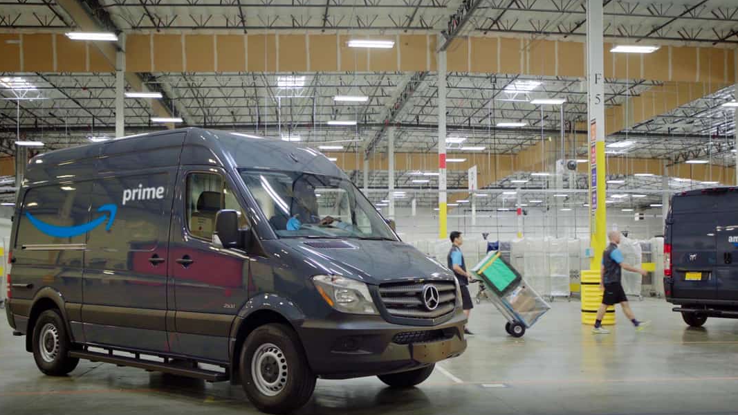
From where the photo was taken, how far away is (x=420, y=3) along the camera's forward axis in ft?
69.1

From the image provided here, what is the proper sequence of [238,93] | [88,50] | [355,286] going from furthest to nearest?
[238,93]
[88,50]
[355,286]

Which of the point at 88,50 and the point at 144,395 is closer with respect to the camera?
the point at 144,395

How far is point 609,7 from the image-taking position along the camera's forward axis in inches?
847

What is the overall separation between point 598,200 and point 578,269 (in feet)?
28.0

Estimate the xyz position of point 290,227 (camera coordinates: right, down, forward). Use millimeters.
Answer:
(-665, 168, 6076)

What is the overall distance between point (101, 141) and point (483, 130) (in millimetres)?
27761

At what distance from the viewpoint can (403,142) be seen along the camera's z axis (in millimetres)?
41025

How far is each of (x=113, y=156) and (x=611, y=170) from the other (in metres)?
35.0

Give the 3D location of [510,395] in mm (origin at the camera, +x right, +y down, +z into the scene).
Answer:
(1292, 1726, 6521)

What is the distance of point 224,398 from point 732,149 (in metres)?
37.4

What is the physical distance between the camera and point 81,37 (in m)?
18.2

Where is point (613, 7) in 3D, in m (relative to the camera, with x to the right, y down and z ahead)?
(7.36, -6.04, 21.47)

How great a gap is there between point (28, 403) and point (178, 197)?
219 cm

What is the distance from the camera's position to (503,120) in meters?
35.6

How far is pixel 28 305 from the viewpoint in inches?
309

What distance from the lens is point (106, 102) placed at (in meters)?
31.0

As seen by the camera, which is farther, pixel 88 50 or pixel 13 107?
pixel 13 107

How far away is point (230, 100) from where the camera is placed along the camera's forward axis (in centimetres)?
3127

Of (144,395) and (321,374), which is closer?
(321,374)

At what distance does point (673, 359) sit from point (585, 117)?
27.0 m

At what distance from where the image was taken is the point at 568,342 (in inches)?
425

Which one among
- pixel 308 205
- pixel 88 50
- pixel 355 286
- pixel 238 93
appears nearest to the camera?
pixel 355 286
